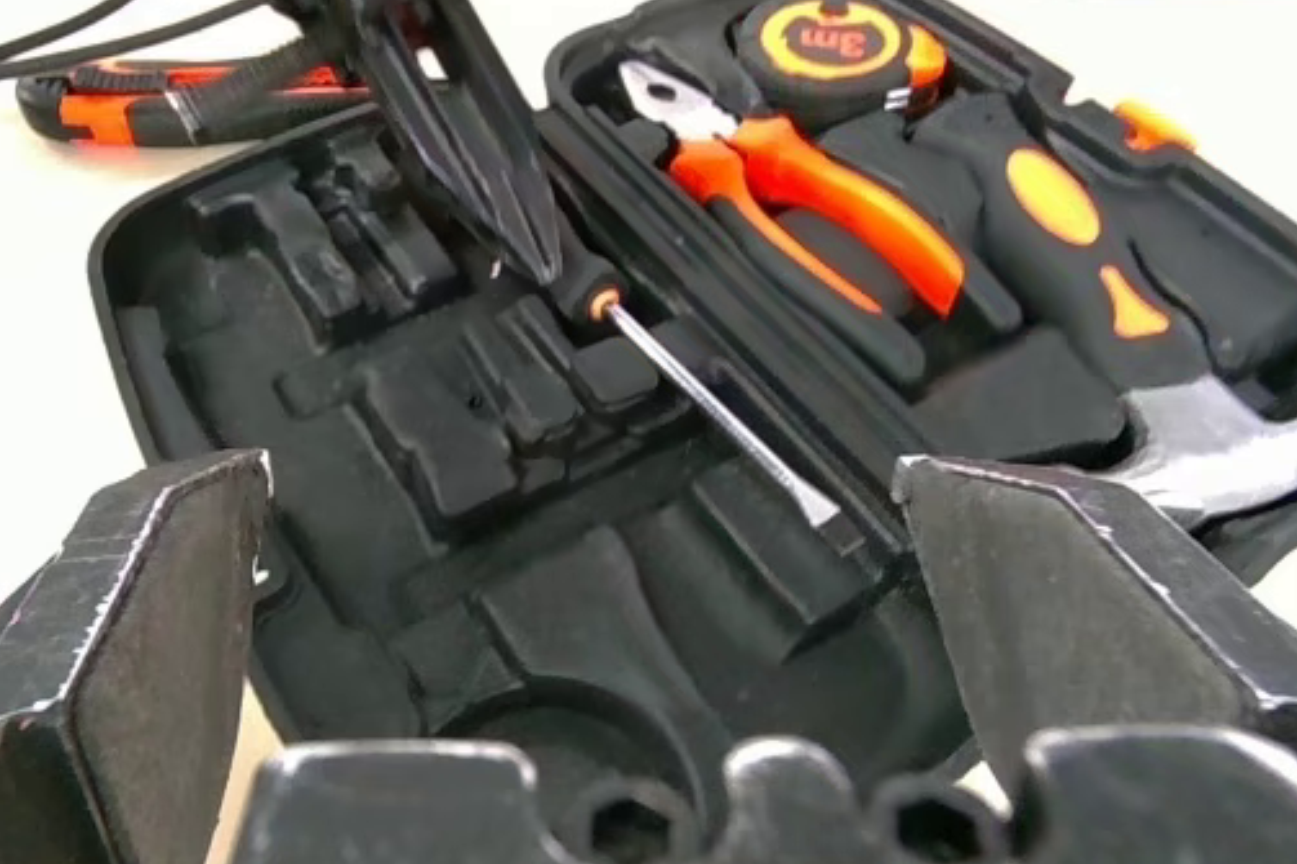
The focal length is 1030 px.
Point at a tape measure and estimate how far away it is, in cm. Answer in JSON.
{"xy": [826, 52], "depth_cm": 32.4}
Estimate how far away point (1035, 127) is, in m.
0.305
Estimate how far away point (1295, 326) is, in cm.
25.8
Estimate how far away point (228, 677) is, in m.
0.085
